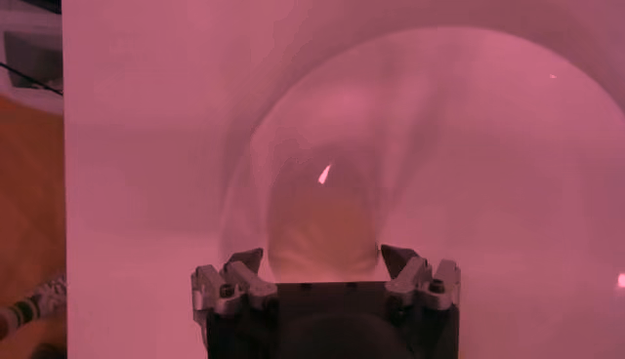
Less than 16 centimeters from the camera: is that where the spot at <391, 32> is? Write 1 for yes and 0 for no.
0
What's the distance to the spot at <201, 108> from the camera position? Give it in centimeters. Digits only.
24.8
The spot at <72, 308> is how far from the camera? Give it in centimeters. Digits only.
25.9
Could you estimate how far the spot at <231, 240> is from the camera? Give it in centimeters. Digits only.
23.0
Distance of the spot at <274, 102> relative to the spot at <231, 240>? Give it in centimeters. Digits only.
10.8
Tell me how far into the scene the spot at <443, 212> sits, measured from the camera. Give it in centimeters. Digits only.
25.1
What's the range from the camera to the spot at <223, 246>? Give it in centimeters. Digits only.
22.8
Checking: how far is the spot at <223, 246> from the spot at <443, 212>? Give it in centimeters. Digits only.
16.9
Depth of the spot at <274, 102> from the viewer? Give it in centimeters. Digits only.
24.7
